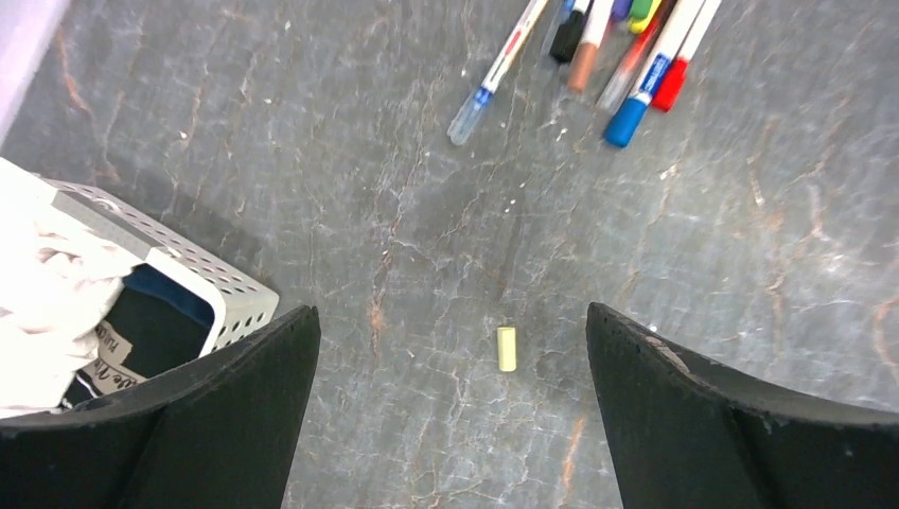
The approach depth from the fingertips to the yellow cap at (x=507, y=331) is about 87 millimeters.
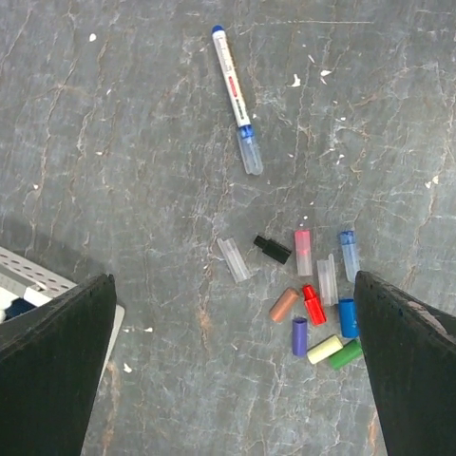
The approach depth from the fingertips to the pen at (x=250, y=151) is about 201 millimeters.
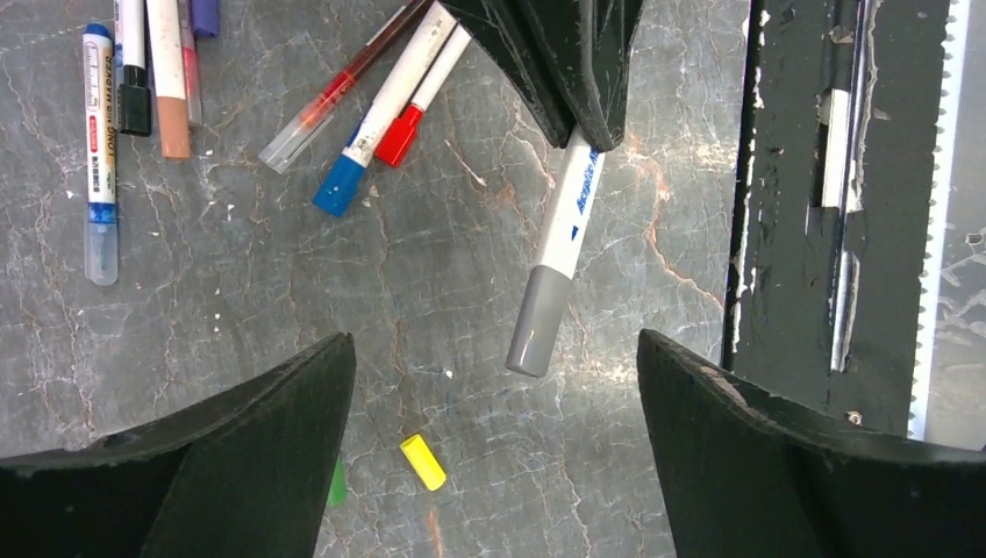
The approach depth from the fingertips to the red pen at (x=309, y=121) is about 156 millimeters.
